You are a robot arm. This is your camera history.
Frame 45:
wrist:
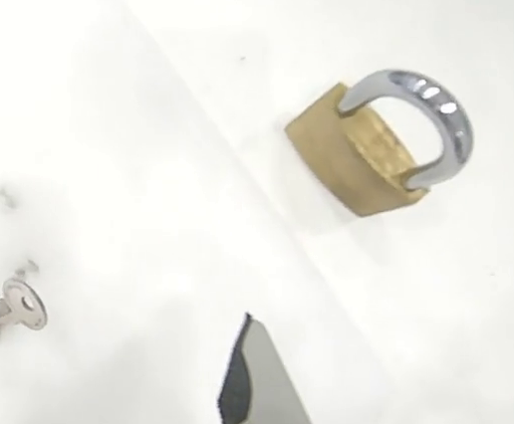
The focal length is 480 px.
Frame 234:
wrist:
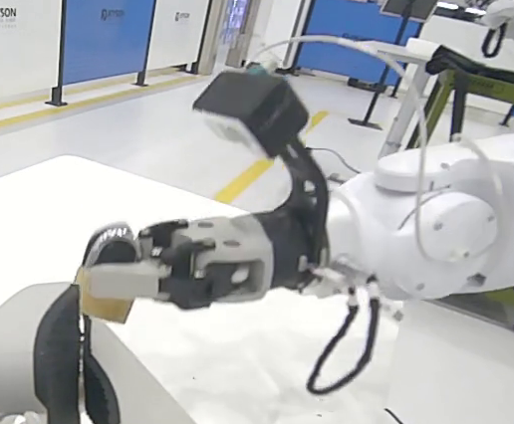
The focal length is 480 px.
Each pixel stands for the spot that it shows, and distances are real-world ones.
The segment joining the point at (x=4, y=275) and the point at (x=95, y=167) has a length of 15.0 inches.
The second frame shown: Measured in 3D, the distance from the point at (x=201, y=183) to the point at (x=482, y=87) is 56.3 inches.
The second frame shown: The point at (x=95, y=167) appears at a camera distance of 32.4 inches.
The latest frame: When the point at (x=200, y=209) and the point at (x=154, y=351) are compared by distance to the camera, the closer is the point at (x=154, y=351).
